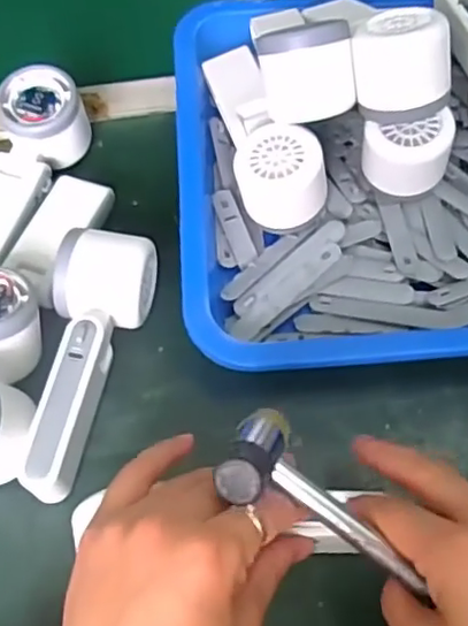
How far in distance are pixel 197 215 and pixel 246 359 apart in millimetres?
106

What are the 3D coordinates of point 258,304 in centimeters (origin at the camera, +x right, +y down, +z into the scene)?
(1.6, -0.5, 44.5)

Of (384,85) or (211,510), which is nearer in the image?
(211,510)

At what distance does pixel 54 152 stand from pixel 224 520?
0.322 meters

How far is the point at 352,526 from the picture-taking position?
1.015ft

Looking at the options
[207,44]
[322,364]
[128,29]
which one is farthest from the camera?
[128,29]

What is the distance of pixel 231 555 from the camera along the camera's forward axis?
278 millimetres

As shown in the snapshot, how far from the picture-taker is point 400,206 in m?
0.488

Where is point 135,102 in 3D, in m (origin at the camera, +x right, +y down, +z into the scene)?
(-0.080, -0.170, 0.559)

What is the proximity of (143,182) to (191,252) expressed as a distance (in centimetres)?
10.2

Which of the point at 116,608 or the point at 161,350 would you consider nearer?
the point at 116,608

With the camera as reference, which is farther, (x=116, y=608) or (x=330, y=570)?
(x=330, y=570)

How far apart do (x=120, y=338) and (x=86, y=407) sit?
0.062m

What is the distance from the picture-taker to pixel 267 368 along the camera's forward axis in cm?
41.9

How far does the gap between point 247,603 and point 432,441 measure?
0.556ft

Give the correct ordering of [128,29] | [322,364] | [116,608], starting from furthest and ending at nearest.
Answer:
[128,29]
[322,364]
[116,608]

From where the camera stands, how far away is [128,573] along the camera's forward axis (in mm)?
273

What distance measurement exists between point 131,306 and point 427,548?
0.221 meters

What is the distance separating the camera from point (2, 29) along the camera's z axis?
37.39 inches

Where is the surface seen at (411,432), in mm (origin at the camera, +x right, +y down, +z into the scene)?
(107, 72, 417)

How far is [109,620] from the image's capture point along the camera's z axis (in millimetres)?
271

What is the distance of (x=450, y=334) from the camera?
1.410 ft

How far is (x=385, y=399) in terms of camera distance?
0.430m
